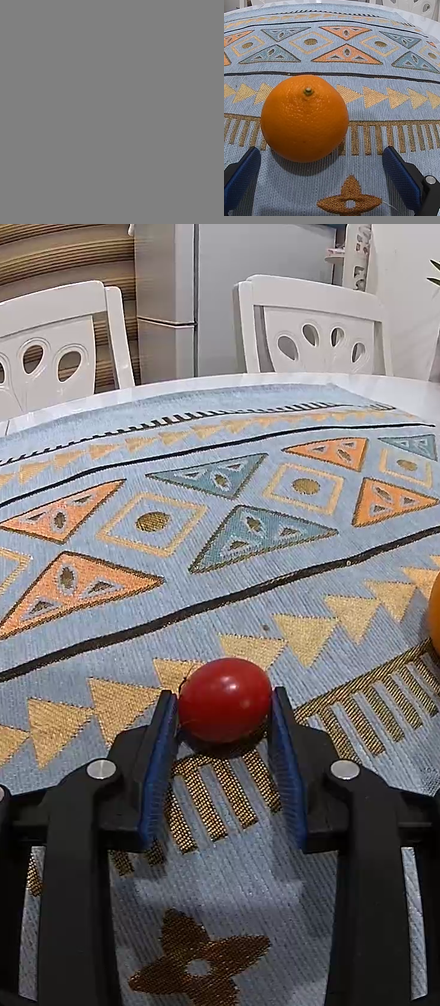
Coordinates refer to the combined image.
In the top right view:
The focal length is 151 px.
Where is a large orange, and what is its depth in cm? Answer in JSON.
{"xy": [304, 117], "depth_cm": 7.6}
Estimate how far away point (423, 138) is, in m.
0.11
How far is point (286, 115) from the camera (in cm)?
7.6
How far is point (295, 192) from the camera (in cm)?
9.4
